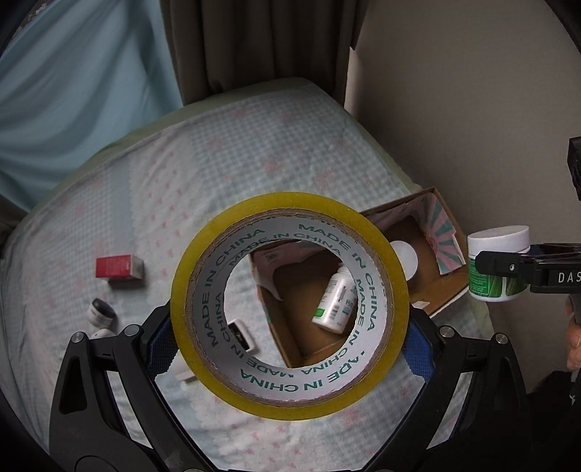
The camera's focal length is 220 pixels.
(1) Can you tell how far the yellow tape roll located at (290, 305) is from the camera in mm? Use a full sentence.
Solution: The distance between the lens and the yellow tape roll located at (290, 305) is 335 mm.
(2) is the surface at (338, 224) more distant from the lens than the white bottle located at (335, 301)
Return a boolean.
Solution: False
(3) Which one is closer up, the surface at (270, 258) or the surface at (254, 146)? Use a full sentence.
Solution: Weighing the surface at (270, 258) against the surface at (254, 146) for camera distance, the nearer is the surface at (270, 258).
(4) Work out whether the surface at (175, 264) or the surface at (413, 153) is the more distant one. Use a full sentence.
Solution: In terms of distance to the camera, between the surface at (175, 264) and the surface at (413, 153) the larger belongs to the surface at (413, 153).
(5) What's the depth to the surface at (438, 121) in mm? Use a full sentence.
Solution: The surface at (438, 121) appears at a camera distance of 453 mm.
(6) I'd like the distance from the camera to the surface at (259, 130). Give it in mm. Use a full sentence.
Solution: The depth of the surface at (259, 130) is 496 mm.
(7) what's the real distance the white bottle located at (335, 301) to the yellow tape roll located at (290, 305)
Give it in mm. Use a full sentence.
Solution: The segment joining the white bottle located at (335, 301) and the yellow tape roll located at (290, 305) has a length of 76 mm.
